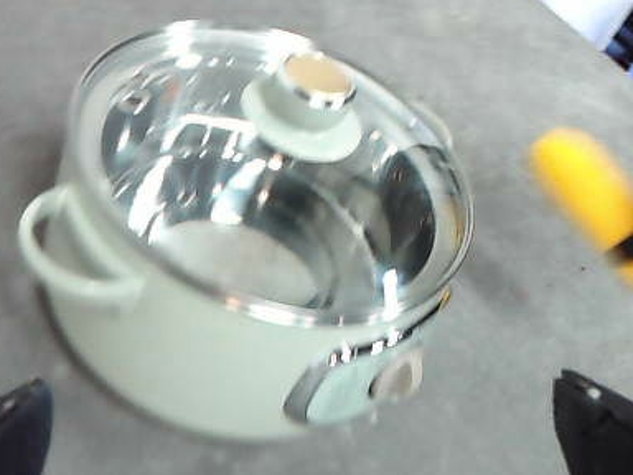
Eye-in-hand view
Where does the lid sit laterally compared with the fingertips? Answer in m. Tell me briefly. Roughly 0.038 m to the left.
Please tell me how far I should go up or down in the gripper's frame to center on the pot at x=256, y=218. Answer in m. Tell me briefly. The gripper should go 0.102 m down.
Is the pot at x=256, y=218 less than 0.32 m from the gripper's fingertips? no
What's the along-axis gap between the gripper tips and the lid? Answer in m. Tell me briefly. That'd be 0.393 m.
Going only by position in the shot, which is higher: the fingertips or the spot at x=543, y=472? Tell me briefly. The fingertips are higher in the shot.
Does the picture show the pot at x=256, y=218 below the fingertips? No.
